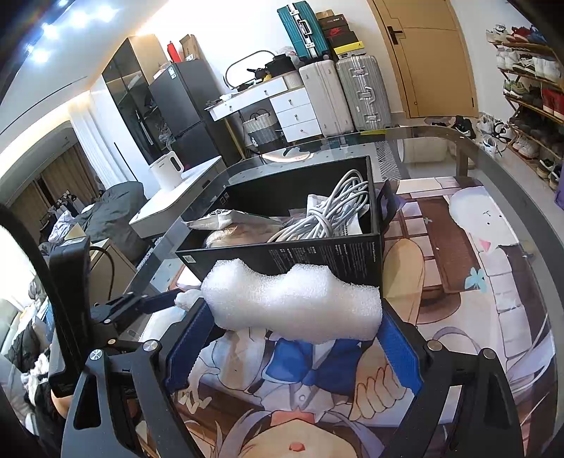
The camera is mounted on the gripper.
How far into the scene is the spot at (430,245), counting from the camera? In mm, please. 180 millimeters
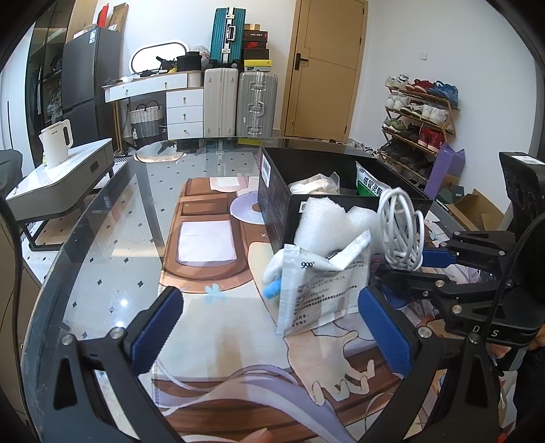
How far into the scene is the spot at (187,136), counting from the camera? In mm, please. 1702 millimeters
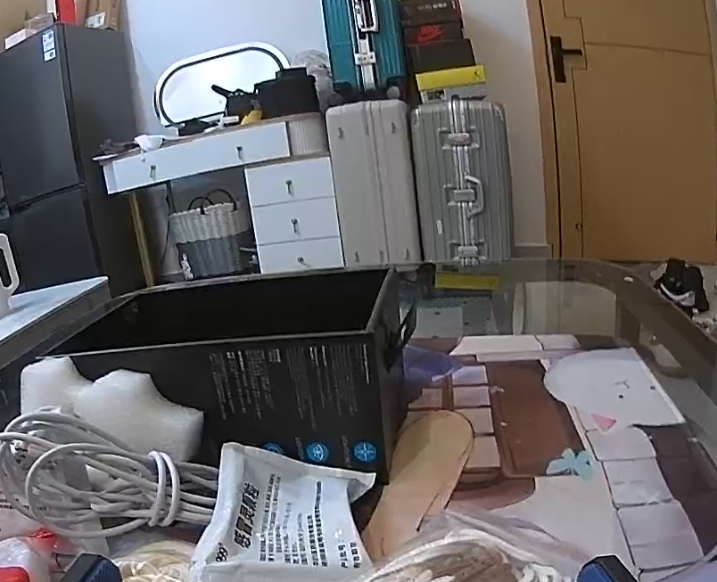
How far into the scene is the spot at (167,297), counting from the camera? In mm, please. 355 millimeters
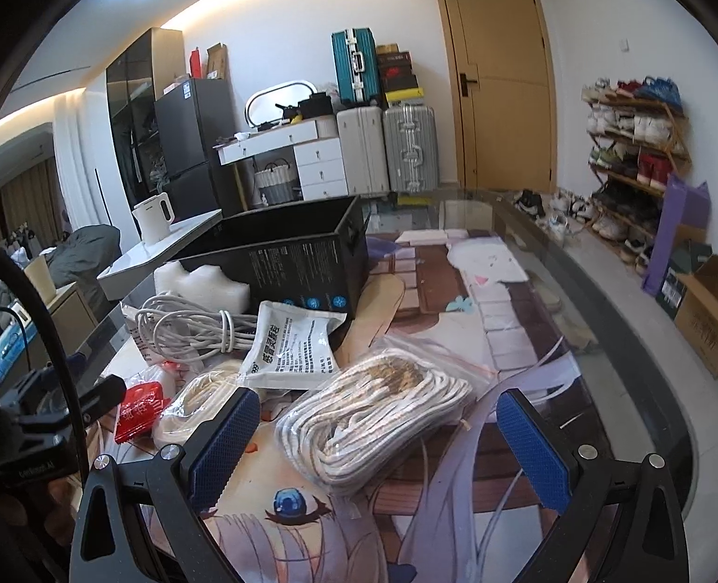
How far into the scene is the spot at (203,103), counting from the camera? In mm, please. 1713 millimeters
